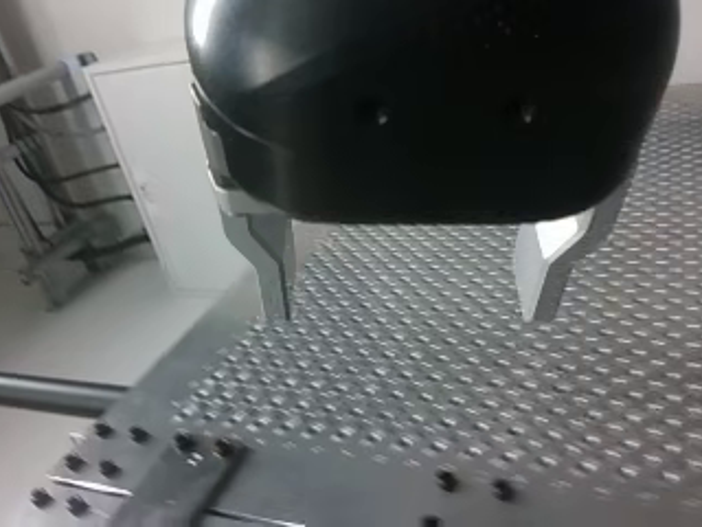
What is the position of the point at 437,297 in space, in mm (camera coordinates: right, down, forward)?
(68, 27, 519)

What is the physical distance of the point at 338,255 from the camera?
24.25 inches

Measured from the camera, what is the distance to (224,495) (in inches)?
14.97

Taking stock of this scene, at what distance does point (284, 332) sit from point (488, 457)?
207 mm

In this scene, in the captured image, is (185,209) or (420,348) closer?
(420,348)

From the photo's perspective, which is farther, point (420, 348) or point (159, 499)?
point (420, 348)

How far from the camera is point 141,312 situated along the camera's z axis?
2042 millimetres

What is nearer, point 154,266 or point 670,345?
point 670,345

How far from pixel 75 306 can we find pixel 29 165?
1.536 feet

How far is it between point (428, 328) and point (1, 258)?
97.36 inches

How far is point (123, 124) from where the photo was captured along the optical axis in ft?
5.78

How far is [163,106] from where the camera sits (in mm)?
1679

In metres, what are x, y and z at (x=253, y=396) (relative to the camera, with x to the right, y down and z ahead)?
(-0.067, 0.091, 0.456)

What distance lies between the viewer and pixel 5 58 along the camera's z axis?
6.681 feet

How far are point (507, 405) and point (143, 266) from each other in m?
2.09

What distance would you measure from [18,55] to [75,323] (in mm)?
863

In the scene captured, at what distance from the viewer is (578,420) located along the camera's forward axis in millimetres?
377

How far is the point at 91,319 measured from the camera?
2076 mm

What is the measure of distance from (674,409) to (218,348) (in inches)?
12.63

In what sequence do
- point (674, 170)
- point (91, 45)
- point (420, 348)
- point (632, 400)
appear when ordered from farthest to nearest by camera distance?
point (91, 45), point (674, 170), point (420, 348), point (632, 400)

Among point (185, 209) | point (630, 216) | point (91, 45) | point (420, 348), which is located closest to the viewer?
point (420, 348)

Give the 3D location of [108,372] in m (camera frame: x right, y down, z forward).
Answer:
(-0.649, 0.291, 1.788)

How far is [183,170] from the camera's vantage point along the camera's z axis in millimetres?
1763
